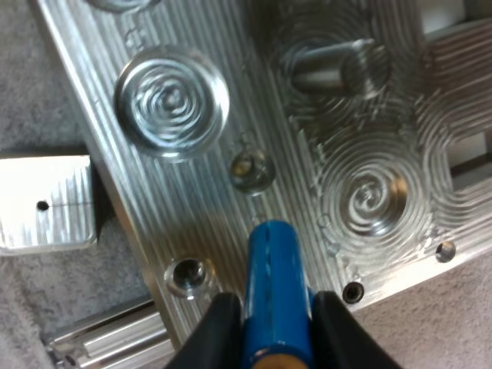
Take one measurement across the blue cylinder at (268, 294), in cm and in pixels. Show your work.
Physical size ≈ 1.5 cm
Edge pixels: (246, 295), (307, 294)
Apparent size = √((307 − 246)² + (295 − 294)²) = 61 px
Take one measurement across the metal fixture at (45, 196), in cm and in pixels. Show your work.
Physical size ≈ 3.9 cm
Edge pixels: (43, 157), (48, 250)
Apparent size = √((48 − 43)² + (250 − 157)²) = 93 px
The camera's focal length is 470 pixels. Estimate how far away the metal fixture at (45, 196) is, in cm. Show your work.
Depth = focal length × physical size ÷ apparent size = 470 × 3.9 ÷ 93 = 19.7 cm
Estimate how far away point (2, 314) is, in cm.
22.6
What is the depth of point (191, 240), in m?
0.18
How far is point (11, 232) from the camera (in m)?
0.19
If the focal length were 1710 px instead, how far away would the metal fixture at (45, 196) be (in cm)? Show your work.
Depth = focal length × physical size ÷ apparent size = 1710 × 3.9 ÷ 93 = 71.7 cm
